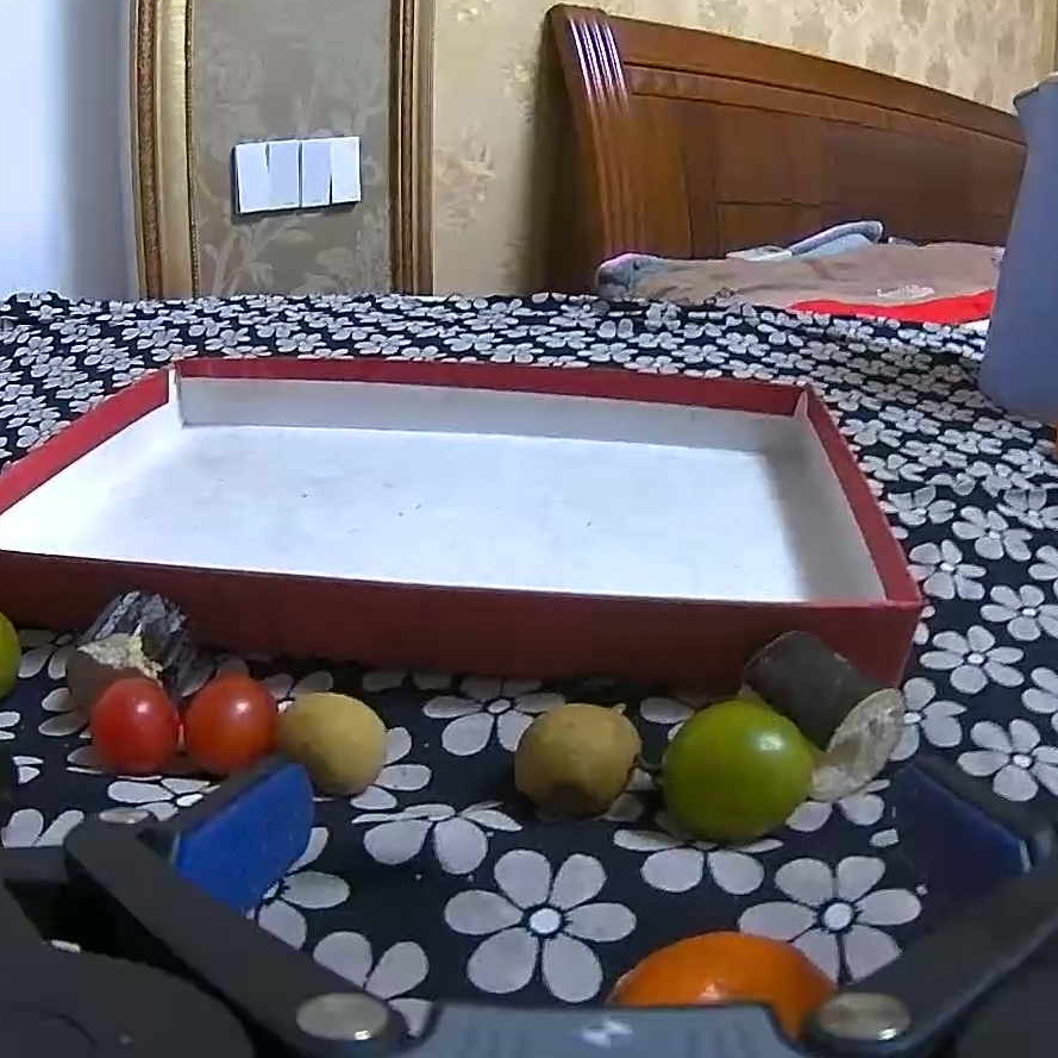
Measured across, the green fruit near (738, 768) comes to 3.6 centimeters.
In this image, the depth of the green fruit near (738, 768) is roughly 19.6 centimeters.
